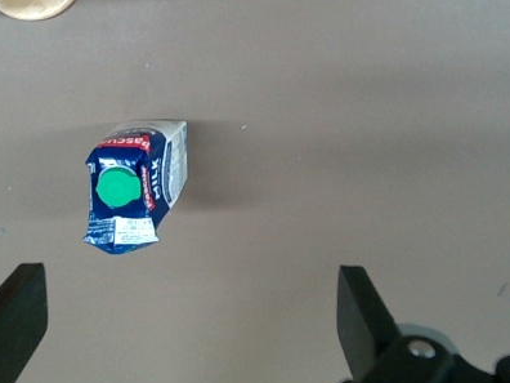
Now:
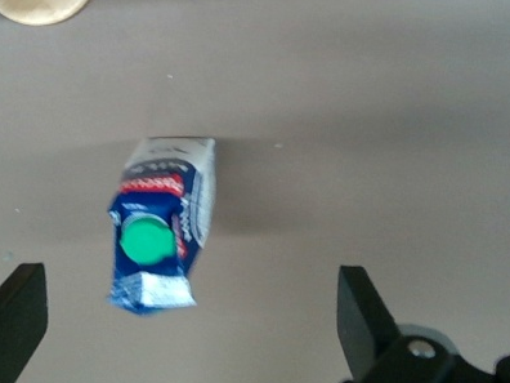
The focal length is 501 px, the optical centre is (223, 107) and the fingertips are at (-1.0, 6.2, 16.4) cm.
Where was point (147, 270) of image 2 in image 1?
[119, 214]
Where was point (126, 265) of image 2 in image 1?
[101, 208]
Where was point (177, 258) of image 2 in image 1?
[144, 202]
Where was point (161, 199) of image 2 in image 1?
[131, 153]
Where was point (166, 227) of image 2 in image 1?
[135, 175]
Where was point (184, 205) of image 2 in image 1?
[155, 168]
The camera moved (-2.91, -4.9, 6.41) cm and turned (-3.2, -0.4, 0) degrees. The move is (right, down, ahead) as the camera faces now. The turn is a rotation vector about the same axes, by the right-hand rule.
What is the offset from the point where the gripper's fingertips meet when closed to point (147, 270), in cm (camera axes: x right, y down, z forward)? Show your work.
Match in image 1: (119, 214)
Lens distortion: small
Corrected for the turn = (119, 214) rotated by (3.2, 0.4, 0) degrees = (124, 185)
Disparity in y = 185 - 270 = -85 px
Pixels from centre = 185 - 107 = 78 px
Depth = (focal length * move down - pixels from centre * move ahead) / disparity = (501 * (-4.9) - 78 * 6.41) / (-85) = (-2454.9 - 499.98) / (-85) = -2954.88 / (-85) = 34.8 cm
Right of the camera = (x - centre x) * depth / focal length = (147 - 223) * 34.8 / 501 = -5.3 cm
Down from the camera = (y - centre y) * depth / focal length = (270 - 107) * 34.8 / 501 = 11.3 cm
From the fingertips = (right, down, depth) - fingertips = (-5.3, 11.3, 34.8) - (-1.0, 6.2, 16.4) = (-4.3, 5.1, 18.4) cm
Between the fingers? no
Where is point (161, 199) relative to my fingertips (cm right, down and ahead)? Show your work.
Match in image 1: (131, 153)
Lens distortion: small
Corrected for the turn = (131, 153) rotated by (3.2, 0.4, 0) degrees = (135, 125)
Disparity in y = 125 - 199 = -74 px
Pixels from centre = 125 - 107 = 18 px
Depth = (focal length * move down - pixels from centre * move ahead) / disparity = (501 * (-4.9) - 18 * 6.41) / (-74) = (-2454.9 - 115.38) / (-74) = -2570.28 / (-74) = 34.7 cm
Right of the camera = (x - centre x) * depth / focal length = (161 - 223) * 34.7 / 501 = -4.3 cm
Down from the camera = (y - centre y) * depth / focal length = (199 - 107) * 34.7 / 501 = 6.4 cm
From the fingertips = (right, down, depth) - fingertips = (-4.3, 6.4, 34.7) - (-1.0, 6.2, 16.4) = (-3.3, 0.2, 18.3) cm
Between the fingers? no
